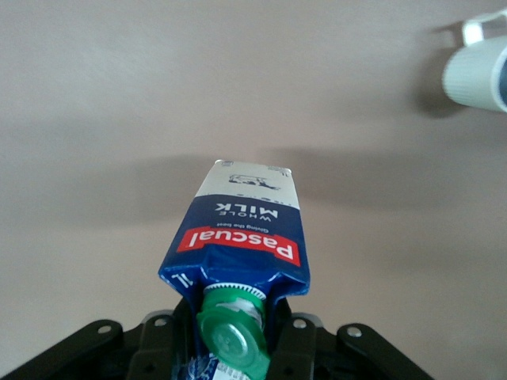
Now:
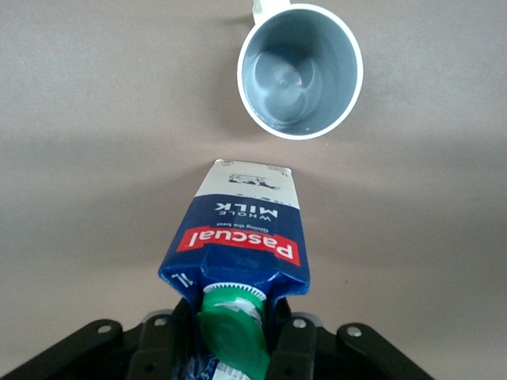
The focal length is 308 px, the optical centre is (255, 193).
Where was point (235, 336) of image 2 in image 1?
moved
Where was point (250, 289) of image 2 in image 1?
moved
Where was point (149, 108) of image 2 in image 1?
[370, 98]
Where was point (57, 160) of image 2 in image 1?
[298, 140]
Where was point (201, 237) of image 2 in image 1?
moved
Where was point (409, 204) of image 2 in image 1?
out of view
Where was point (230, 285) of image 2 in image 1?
moved
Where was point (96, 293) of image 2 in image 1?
[313, 236]
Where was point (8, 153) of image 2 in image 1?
[264, 138]
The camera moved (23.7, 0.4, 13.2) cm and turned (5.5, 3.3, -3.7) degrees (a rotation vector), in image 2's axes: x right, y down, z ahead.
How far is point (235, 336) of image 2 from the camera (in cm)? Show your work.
Match in image 1: it moved, so can't triangulate
Estimated depth ≈ 11.8 cm
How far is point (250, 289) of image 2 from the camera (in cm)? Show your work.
Match in image 1: it moved, so can't triangulate
Estimated depth ≈ 12.3 cm
